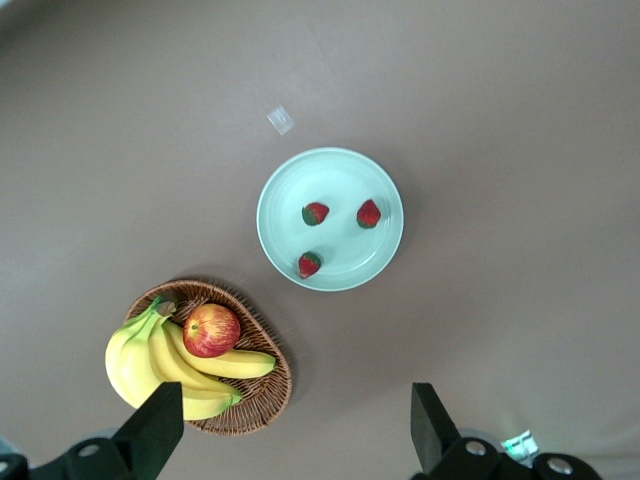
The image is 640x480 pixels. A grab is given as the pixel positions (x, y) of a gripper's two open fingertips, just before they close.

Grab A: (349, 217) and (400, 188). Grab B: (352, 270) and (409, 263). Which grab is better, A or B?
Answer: A

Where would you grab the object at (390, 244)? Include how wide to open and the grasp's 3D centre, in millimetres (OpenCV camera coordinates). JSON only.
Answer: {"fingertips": [[349, 218], [408, 213]], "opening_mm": 82, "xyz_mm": [76, -39, 535]}

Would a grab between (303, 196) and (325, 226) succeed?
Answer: Yes

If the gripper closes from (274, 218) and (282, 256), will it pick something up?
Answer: No

